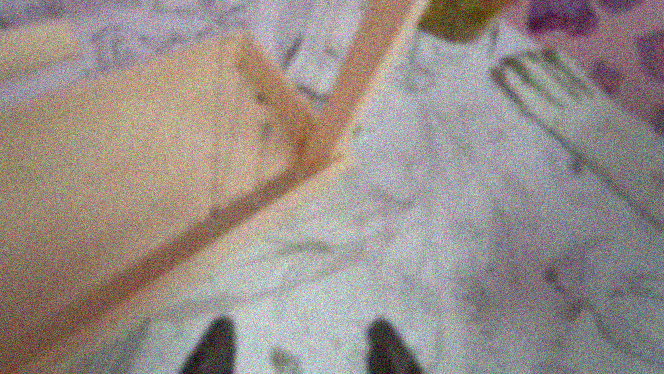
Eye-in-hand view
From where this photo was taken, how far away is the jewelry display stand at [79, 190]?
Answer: 24.0 cm
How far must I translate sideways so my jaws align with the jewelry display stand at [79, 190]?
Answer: Left: 15.3 cm
